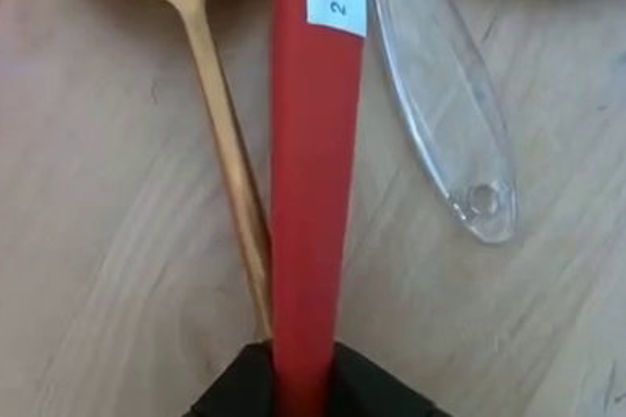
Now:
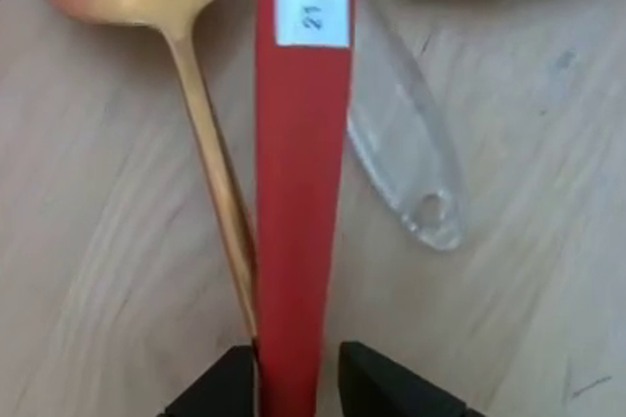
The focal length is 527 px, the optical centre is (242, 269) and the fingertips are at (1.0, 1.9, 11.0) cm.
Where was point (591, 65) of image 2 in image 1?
out of view
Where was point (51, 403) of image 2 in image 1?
[77, 374]
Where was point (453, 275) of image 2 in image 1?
[500, 268]
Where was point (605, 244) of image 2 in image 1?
out of view
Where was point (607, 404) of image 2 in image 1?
out of view
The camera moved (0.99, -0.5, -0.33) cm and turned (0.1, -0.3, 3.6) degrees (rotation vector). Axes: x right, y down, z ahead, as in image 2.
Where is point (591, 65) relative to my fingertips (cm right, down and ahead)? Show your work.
In image 1: out of view, so can't triangulate
Estimated depth ≈ 11.8 cm
Right of the camera = (x - centre x) * depth / focal length = (591 - 242) * 11.8 / 527 = 7.8 cm
Down from the camera = (y - centre y) * depth / focal length = (65 - 269) * 11.8 / 527 = -4.6 cm
Offset = (right, down, depth) - fingertips = (7.8, -4.6, 11.8) - (1.0, 1.9, 11.0) = (6.8, -6.5, 0.8) cm
Between the fingers? no
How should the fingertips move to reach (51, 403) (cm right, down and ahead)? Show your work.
In image 1: (77, 374)
Lens distortion: small
Corrected for the turn = (77, 374) rotated by (-0.1, 0.3, -3.6) degrees = (87, 385)
Parallax in x = 87 - 51 = 36 px
Pixels from centre = 87 - 242 = -155 px
Depth = (focal length * move right - pixels from centre * move ahead) / parallax = (527 * 0.99 - (-155) * (-0.33)) / 36 = (521.73 - 51.15) / 36 = 470.58 / 36 = 13.1 cm
Right of the camera = (x - centre x) * depth / focal length = (51 - 242) * 13.1 / 527 = -4.7 cm
Down from the camera = (y - centre y) * depth / focal length = (403 - 269) * 13.1 / 527 = 3.3 cm
Offset = (right, down, depth) - fingertips = (-4.7, 3.3, 13.1) - (1.0, 1.9, 11.0) = (-5.7, 1.4, 2.1) cm
Between the fingers? no
